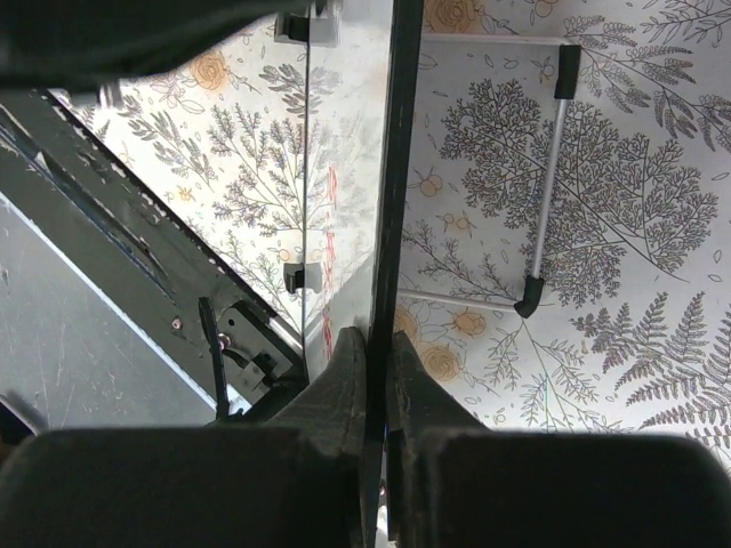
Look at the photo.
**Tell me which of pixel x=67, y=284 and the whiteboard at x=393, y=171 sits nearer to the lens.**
The whiteboard at x=393, y=171 is nearer the lens.

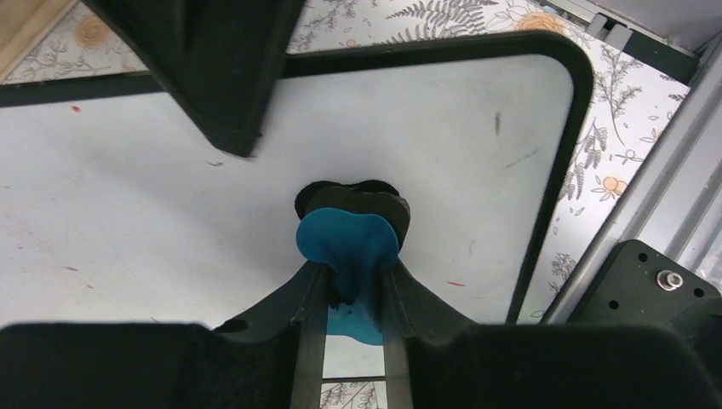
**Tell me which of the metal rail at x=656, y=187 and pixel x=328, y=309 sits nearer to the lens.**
Pixel x=328, y=309 is nearer the lens.

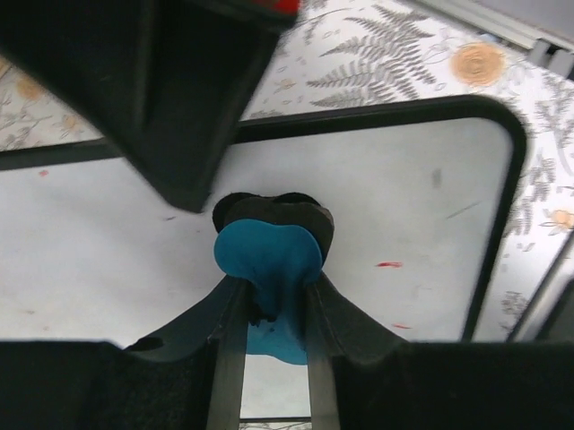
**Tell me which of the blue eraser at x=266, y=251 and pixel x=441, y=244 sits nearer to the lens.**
The blue eraser at x=266, y=251 is nearer the lens.

